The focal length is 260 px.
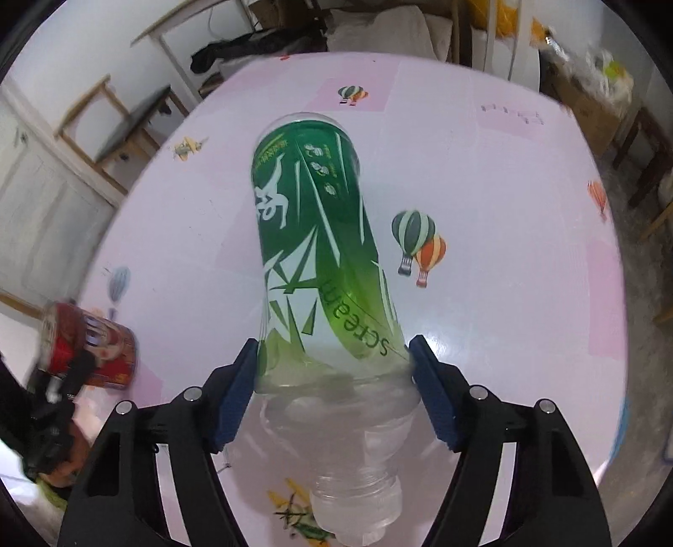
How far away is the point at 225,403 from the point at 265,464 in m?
0.097

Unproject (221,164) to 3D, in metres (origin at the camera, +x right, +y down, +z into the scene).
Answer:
(-0.123, -0.124, 0.245)

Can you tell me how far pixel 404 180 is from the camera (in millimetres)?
185

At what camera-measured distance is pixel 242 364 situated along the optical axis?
9.1cm

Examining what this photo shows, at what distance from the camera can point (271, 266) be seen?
0.358 feet

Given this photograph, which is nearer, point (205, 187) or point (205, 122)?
point (205, 187)

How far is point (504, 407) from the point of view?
0.213ft

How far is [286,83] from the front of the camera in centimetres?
30.1

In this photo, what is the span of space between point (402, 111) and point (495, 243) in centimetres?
16.8

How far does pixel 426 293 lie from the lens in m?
0.150

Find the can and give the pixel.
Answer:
[90,349]

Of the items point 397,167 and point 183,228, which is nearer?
point 397,167

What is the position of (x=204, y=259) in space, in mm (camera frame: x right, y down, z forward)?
(-108, -15, 198)

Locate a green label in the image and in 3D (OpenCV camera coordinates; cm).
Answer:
(320, 261), at (-0.5, -0.7, 10.3)

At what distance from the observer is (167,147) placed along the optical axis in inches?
12.25

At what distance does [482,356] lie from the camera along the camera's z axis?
0.128m

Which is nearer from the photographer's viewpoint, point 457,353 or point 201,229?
point 457,353

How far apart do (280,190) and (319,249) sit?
3.8 cm
